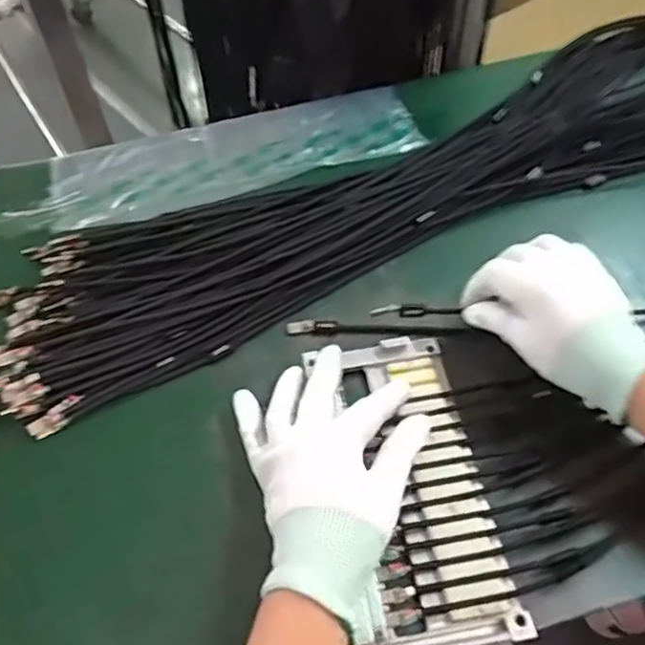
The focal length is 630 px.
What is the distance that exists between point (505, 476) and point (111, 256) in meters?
0.347

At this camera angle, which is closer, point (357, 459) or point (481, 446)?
point (357, 459)

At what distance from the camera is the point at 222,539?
16.38 inches

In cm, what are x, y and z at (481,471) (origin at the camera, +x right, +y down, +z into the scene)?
(10.3, 9.6, 41.4)

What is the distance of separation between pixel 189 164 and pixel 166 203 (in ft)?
0.155

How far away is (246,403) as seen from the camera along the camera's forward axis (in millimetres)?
442

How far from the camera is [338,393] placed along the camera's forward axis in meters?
0.442

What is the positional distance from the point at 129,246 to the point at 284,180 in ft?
0.494

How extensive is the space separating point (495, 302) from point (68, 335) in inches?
12.09

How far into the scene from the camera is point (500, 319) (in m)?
0.435

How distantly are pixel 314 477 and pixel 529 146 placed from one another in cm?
36.0

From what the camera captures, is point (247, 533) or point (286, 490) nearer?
point (286, 490)

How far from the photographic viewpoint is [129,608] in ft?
1.259

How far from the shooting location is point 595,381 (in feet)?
1.291

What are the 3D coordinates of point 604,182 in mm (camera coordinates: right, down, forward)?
(247, -122, 549)

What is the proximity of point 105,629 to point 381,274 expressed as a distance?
1.031 ft

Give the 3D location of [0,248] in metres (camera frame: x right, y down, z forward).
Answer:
(-0.265, -0.061, 0.520)

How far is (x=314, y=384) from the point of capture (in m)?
0.426

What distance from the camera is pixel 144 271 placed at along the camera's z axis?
1.651ft

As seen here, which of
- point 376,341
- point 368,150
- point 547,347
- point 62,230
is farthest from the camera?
point 368,150

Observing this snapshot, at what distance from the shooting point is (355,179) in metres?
0.561

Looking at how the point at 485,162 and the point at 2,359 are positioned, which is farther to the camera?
the point at 485,162

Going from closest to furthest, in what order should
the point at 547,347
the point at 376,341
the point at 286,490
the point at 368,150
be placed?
the point at 286,490, the point at 547,347, the point at 376,341, the point at 368,150
